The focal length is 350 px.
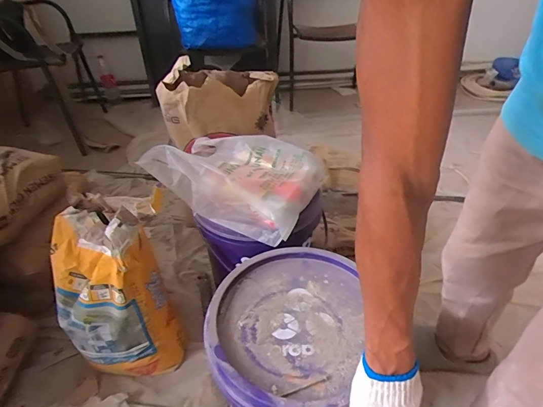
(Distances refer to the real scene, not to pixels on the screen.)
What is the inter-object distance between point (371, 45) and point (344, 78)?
6.863 ft

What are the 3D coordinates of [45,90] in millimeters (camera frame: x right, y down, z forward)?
(-1138, -568, 1783)

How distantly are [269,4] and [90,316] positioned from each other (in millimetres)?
1627

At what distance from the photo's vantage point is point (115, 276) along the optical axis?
65.1cm

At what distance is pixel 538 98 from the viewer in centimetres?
40.0

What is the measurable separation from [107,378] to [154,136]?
48.02 inches

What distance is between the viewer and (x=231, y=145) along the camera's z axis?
86.0 centimetres

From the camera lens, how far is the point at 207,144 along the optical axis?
2.912ft

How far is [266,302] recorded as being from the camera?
609 millimetres

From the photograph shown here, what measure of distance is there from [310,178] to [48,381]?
0.778 metres

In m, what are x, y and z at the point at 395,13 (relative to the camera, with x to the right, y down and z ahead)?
(0.080, -0.123, 0.228)

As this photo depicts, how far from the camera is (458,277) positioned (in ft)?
1.933

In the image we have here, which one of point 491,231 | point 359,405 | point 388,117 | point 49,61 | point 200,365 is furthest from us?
point 49,61

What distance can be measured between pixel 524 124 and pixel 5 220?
3.167ft

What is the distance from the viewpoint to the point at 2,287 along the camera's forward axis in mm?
846

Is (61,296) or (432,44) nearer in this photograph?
(432,44)

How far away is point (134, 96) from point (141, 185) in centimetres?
103.8

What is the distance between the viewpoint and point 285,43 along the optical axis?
1.952m

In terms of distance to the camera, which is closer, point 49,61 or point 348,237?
point 348,237

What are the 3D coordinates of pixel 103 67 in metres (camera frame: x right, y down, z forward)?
(-1.000, -0.813, 2.107)

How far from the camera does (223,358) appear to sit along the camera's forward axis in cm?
51.1

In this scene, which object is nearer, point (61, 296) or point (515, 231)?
point (515, 231)

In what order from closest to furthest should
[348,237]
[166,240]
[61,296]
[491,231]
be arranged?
[491,231], [61,296], [348,237], [166,240]
